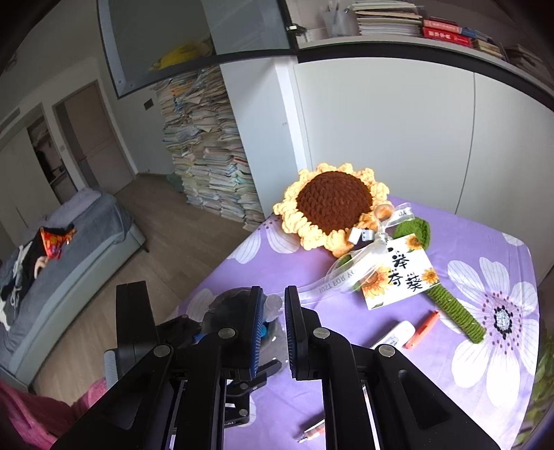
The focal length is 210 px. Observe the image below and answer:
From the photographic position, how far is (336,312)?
10.26 inches

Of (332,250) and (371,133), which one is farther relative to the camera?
(371,133)

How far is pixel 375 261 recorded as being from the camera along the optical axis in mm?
244

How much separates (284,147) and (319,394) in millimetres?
671

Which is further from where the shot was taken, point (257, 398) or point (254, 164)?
point (254, 164)

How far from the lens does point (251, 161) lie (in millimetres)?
803

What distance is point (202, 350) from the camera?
0.217ft

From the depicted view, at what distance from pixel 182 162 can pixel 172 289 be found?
2.860 feet

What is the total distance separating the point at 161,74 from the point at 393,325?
1.787 feet

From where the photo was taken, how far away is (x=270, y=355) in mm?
176

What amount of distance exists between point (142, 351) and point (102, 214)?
1.398m

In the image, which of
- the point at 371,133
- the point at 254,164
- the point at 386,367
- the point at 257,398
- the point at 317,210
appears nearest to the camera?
the point at 386,367

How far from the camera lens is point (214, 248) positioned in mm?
1208

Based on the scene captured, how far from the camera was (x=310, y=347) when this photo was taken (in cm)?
7.2

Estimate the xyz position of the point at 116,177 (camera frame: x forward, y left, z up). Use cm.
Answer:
(278.0, 269.0, 100.7)

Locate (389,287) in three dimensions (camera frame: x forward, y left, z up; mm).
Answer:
(241, -146, -65)

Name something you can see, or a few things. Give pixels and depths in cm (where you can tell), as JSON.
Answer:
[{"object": "orange pen", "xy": [424, 328], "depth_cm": 19.6}, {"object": "small pen", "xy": [311, 429]}, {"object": "pen pot", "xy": [225, 311], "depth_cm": 18.7}, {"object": "white tube", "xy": [395, 334], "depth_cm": 20.0}]

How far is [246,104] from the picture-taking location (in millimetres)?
625
